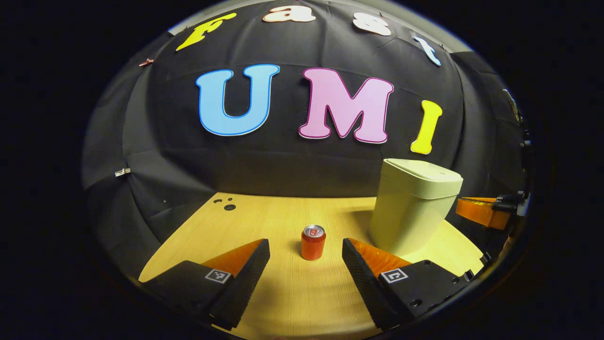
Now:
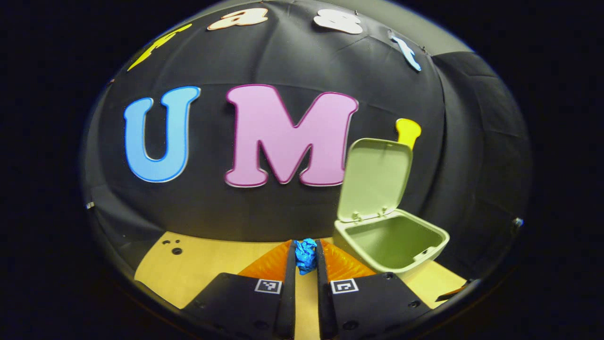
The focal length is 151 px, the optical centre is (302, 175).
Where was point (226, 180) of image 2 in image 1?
[299, 132]
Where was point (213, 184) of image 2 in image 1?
[282, 138]
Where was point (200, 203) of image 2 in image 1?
[270, 153]
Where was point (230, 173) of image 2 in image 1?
[304, 127]
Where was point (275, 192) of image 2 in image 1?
[334, 145]
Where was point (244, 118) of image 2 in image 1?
[316, 89]
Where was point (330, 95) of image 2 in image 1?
[374, 79]
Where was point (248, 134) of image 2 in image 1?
[319, 100]
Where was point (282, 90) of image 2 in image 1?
[341, 73]
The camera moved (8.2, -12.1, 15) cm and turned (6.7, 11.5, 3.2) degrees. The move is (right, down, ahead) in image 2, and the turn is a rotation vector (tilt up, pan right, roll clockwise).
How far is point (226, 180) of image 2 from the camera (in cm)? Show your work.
In image 1: (299, 132)
Lens distortion: too large to triangulate
Estimated depth: about 38.3 cm
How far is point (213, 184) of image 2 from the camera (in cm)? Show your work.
In image 1: (282, 138)
Lens distortion: too large to triangulate
Estimated depth: about 38.2 cm
